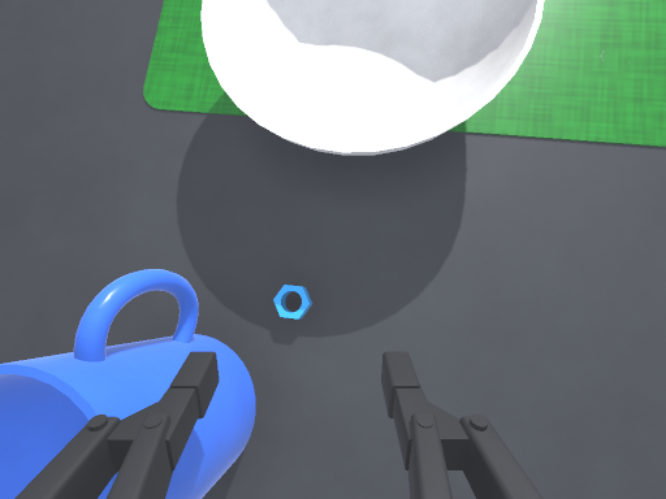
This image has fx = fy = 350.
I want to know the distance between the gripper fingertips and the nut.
84 millimetres
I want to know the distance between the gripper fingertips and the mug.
61 millimetres
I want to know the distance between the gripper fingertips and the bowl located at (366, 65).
196 millimetres
